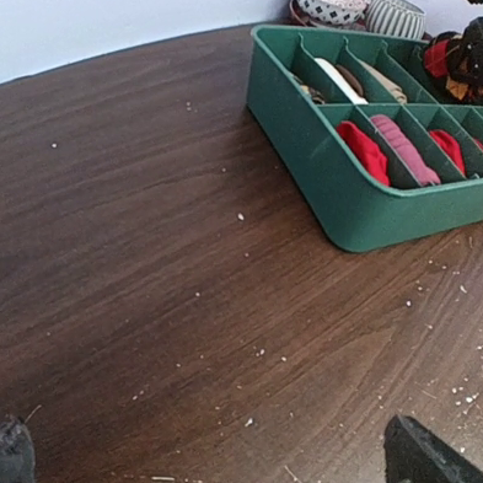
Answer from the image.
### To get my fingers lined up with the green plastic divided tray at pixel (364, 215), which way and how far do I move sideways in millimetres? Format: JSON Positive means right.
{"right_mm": 107}

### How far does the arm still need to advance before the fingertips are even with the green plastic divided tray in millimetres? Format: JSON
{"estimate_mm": 193}

